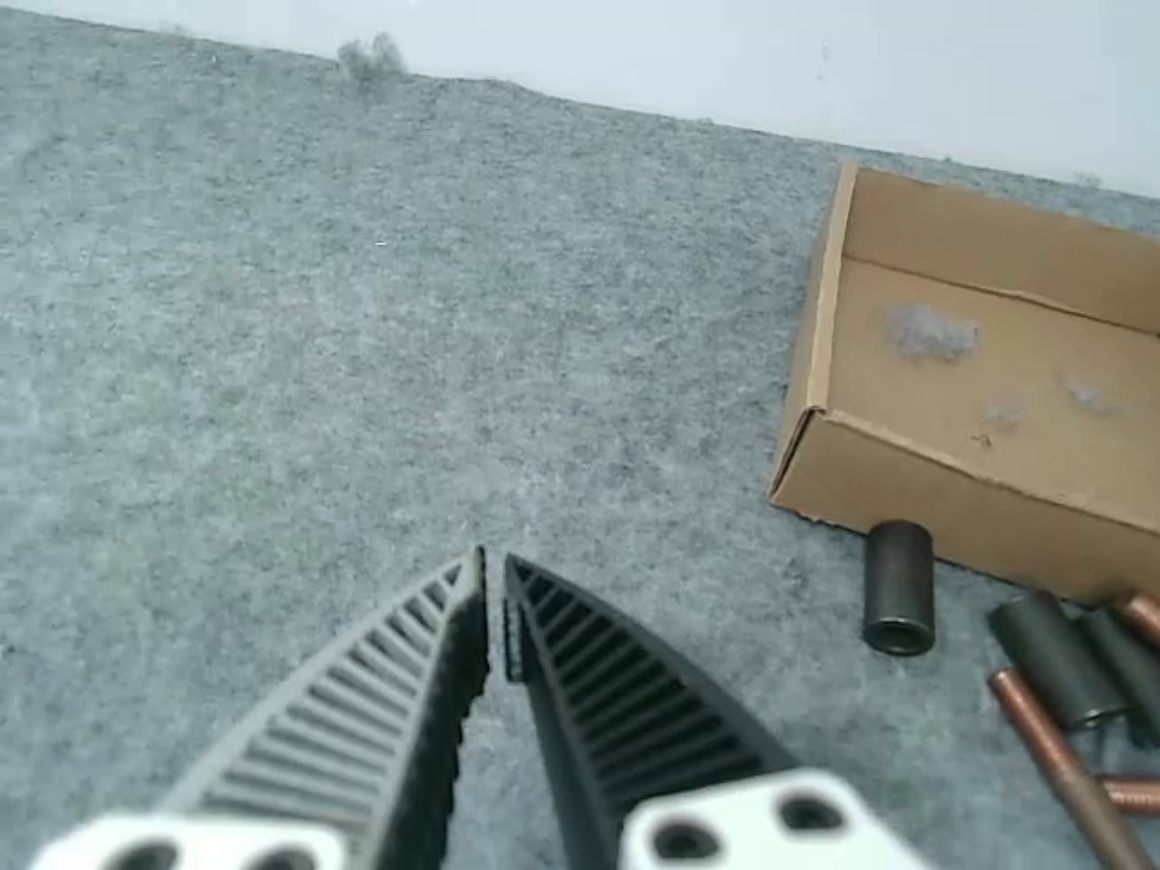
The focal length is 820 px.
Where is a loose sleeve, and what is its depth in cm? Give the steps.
Pixel: (898, 584)
Edge pixels: (899, 521), (899, 655)
Apparent span = 655 − 521 = 134 px
Actual span ≈ 3.5 cm
Depth = focal length × actual span / apparent span = 820 × 3.5 / 134 = 21.4 cm
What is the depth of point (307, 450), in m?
0.228
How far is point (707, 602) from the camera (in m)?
0.217
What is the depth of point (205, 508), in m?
0.214
